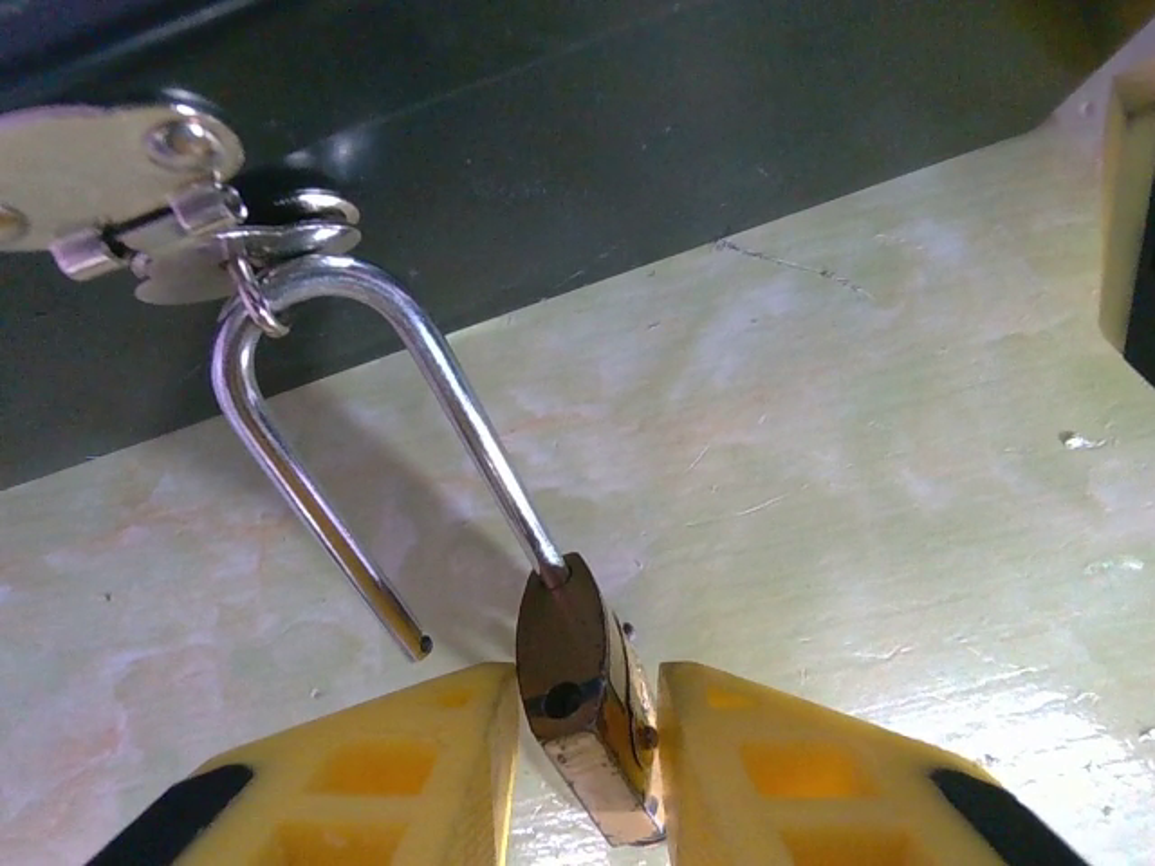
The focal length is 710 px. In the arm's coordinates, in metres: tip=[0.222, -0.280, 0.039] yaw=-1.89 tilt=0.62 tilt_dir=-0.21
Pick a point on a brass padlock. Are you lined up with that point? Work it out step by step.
Brass padlock: pixel (582, 708)
Spot straight below the gripper: (585, 654)
Offset right in the image ≈ 0.000 m
Offset up in the image ≈ -0.004 m
Image right, in the arm's axes = (cos(yaw), sin(yaw)) = (cos(-1.89), sin(-1.89)) = (-0.314, -0.949)
Image up, in the arm's axes = (-sin(yaw), cos(yaw)) = (0.949, -0.314)
Move = offset right × image right + offset up × image up = 0.000 × (-0.314, -0.949) + (-0.004) × (0.949, -0.314) = (-0.004, 0.001) m
Target = tip + move = (0.222, -0.280) + (-0.004, 0.001) = (0.218, -0.279) m
Distance to move = √((-0.004)² + 0.001²) = 0.004 m
Lined up (within 0.02 m)? 0.004 < 0.02, so yes
